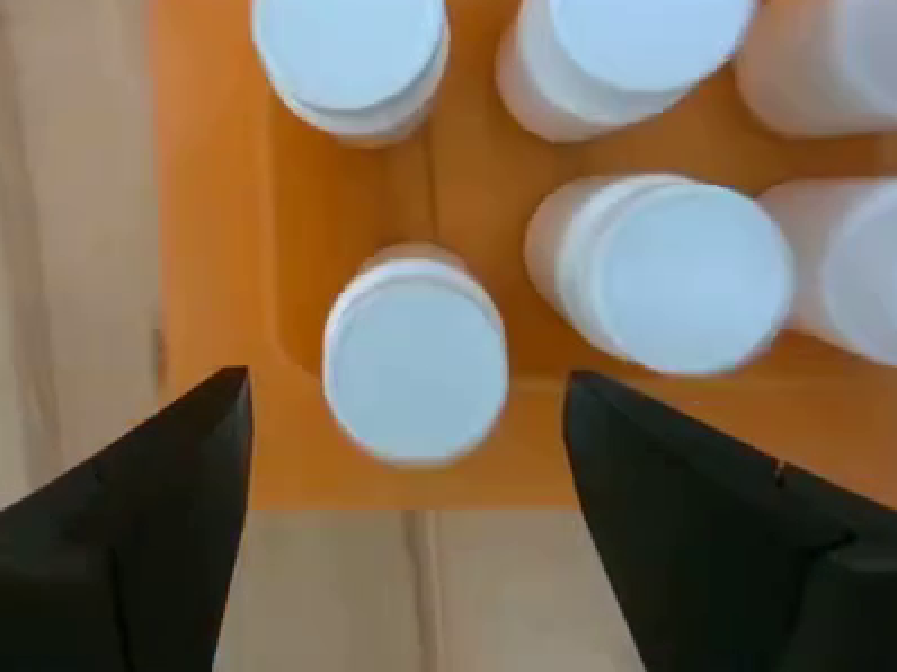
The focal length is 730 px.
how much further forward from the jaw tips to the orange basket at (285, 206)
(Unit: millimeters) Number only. 108
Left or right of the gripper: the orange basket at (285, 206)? left
